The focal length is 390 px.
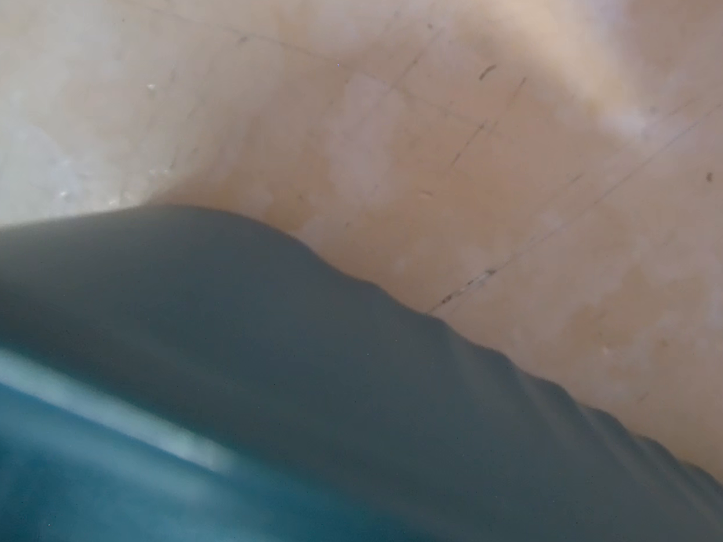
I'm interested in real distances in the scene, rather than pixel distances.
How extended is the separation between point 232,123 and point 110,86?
23mm

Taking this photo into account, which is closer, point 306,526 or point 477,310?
point 306,526

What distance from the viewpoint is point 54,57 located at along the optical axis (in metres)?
0.084

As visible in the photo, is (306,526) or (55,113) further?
(55,113)

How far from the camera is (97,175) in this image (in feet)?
0.296

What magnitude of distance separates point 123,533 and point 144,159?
0.084 m

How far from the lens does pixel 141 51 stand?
3.22 inches

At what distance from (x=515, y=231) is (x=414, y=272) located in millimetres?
25

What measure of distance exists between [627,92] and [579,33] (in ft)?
0.053

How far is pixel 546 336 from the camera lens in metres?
0.091

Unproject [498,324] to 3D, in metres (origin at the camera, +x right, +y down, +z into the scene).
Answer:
(0.034, 0.012, 0.092)

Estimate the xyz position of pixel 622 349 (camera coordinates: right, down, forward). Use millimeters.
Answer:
(67, 19, 90)

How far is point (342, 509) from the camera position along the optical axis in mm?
45

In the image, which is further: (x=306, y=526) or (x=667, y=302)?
(x=667, y=302)

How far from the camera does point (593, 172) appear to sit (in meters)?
0.078

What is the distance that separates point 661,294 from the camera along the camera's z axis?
85 millimetres

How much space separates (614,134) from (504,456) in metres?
0.066

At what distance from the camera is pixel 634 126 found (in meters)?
0.074

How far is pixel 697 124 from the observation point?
0.073 m

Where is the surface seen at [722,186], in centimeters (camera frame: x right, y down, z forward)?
(8.5, -1.8, 7.6)
